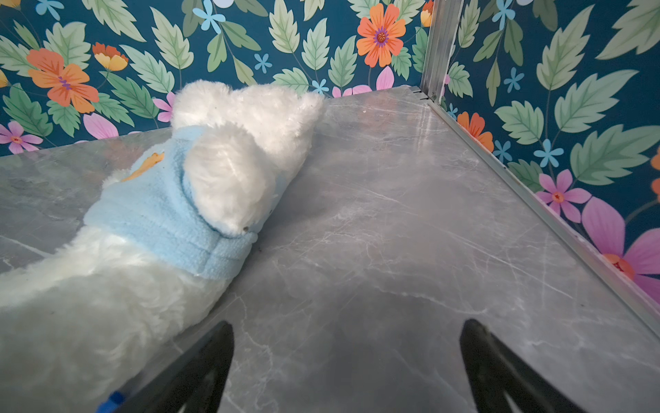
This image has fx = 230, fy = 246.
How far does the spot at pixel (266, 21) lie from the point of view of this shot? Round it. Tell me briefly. Depth: 35 cm.
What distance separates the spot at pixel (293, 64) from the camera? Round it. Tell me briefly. Its depth is about 39 cm.
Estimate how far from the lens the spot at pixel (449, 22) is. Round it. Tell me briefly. About 38 cm.
